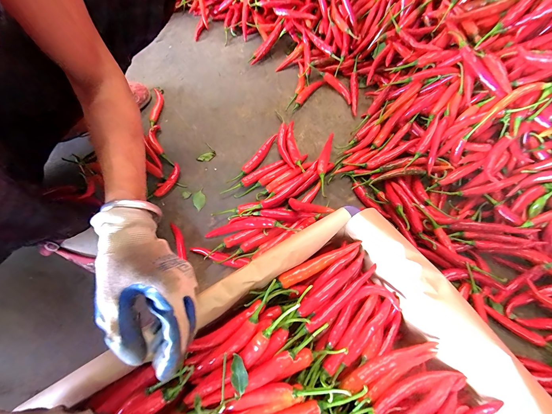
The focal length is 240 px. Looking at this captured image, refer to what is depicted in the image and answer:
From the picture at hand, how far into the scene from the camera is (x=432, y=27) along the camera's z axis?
0.539m

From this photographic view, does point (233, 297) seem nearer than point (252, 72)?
Yes

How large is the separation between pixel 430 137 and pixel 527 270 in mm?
297

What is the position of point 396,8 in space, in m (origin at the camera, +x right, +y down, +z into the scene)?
(0.292, -0.484, 0.580)

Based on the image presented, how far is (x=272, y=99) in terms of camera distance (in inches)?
24.02

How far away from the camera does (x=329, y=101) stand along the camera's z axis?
608mm

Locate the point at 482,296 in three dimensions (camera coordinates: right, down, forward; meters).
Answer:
(0.350, 0.152, 0.405)

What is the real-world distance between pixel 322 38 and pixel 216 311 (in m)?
0.710

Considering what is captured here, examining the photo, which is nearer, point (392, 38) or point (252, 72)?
point (392, 38)

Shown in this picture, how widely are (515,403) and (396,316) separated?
13.0 cm

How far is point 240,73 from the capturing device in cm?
64.5

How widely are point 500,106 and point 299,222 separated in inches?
16.07

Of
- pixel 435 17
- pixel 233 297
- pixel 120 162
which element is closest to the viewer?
pixel 120 162

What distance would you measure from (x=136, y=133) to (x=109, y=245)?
14.8 centimetres

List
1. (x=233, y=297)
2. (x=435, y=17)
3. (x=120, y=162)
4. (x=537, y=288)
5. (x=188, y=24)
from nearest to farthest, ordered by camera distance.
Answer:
(x=120, y=162) < (x=233, y=297) < (x=537, y=288) < (x=435, y=17) < (x=188, y=24)

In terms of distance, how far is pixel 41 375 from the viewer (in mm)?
351

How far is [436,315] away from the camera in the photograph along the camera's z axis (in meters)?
0.293

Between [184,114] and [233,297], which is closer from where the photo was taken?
[233,297]

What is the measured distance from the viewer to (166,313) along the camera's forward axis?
202 millimetres

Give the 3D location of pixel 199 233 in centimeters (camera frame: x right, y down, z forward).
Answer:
(-14.4, 4.9, 44.8)

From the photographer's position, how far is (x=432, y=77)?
493 millimetres

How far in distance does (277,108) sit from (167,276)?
0.497m

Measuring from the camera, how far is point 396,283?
1.045 feet
